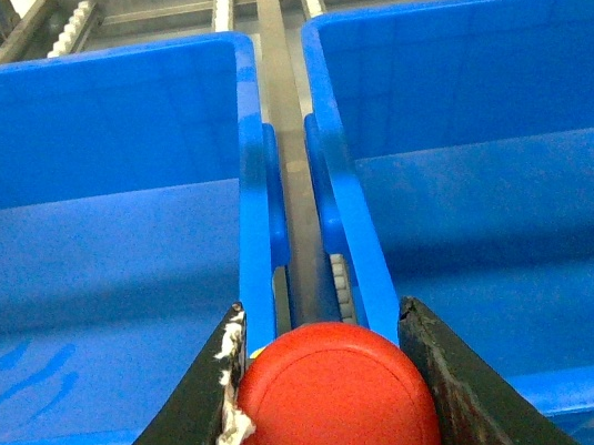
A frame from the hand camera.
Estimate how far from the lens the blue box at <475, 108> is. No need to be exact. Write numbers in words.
four hundred forty-five millimetres
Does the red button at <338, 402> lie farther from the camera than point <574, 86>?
no
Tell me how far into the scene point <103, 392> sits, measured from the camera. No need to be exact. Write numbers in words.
three hundred fifty-one millimetres
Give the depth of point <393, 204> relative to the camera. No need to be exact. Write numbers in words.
four hundred forty millimetres
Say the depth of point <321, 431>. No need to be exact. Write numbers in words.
seventy-four millimetres
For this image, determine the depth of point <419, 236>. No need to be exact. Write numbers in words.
four hundred sixteen millimetres
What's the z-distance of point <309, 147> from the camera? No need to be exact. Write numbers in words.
three hundred nine millimetres
